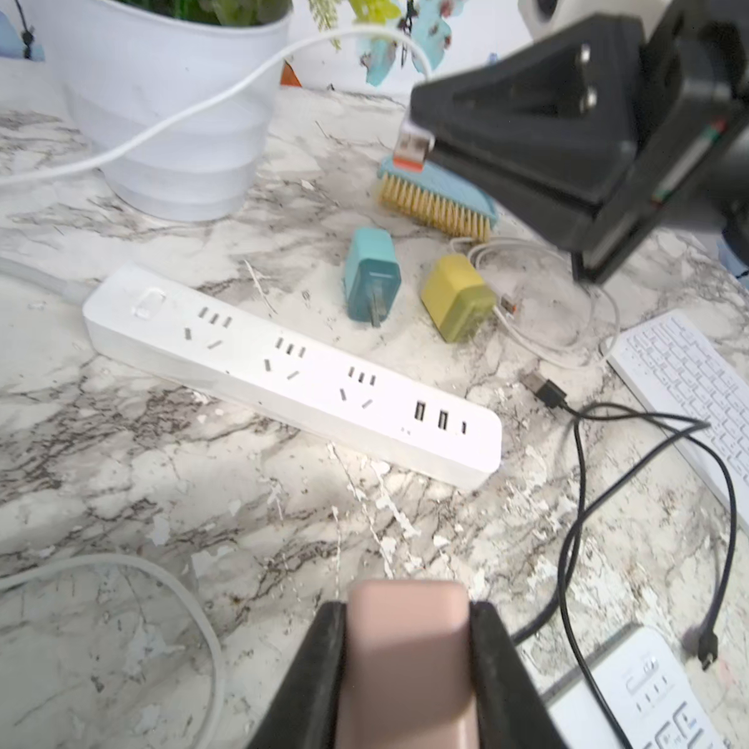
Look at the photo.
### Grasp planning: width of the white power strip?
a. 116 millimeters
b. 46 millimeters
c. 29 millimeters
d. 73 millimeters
b. 46 millimeters

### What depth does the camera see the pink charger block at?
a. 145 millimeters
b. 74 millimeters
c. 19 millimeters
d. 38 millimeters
b. 74 millimeters

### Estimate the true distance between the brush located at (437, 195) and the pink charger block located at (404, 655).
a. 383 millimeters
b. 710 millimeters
a. 383 millimeters

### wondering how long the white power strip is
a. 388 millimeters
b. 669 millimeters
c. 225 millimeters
c. 225 millimeters

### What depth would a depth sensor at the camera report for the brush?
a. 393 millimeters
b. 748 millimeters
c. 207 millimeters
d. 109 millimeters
a. 393 millimeters

